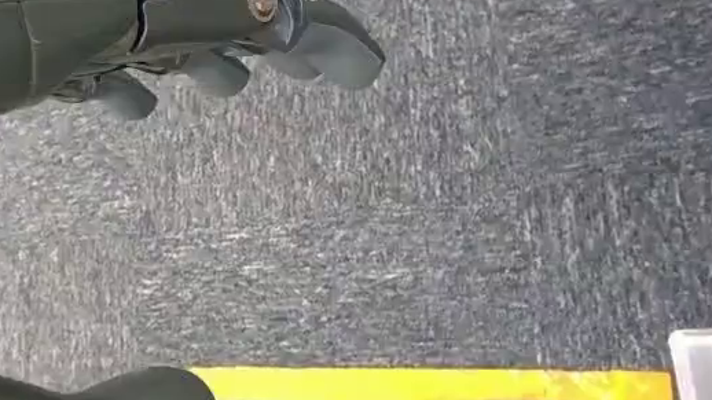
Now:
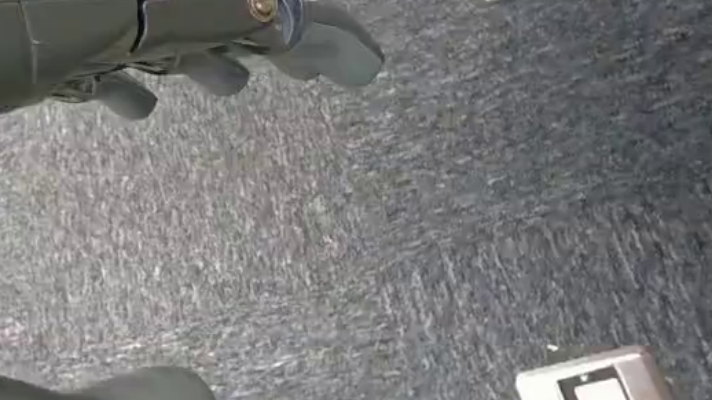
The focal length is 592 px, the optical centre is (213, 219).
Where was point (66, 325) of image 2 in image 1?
[174, 205]
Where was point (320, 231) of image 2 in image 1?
[461, 138]
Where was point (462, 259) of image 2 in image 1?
[631, 190]
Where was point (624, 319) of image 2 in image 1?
out of view
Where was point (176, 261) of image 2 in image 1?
[293, 153]
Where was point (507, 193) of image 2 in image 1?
[711, 117]
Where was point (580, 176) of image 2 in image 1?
out of view
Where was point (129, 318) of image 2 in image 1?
[238, 206]
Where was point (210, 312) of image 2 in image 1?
[324, 212]
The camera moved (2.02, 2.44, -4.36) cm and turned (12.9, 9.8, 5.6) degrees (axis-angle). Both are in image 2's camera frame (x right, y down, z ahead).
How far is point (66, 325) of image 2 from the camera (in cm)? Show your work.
Same point in image 1: (174, 205)
Lens distortion: small
With the camera's turn undone = (174, 205) rotated by (-12.9, -9.8, -5.6) degrees = (73, 351)
Disparity in y = 351 - 325 = 26 px
Pixels from centre = 351 - 219 = 132 px
Depth = (focal length * move down - pixels from centre * move ahead) / disparity = (592 * 2.44 - 132 * (-4.36)) / 26 = (1444.48 - (-575.52)) / 26 = 2020 / 26 = 77.7 cm
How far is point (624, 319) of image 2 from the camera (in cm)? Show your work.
Same point in image 1: out of view, so can't triangulate
Depth ≈ 55.2 cm
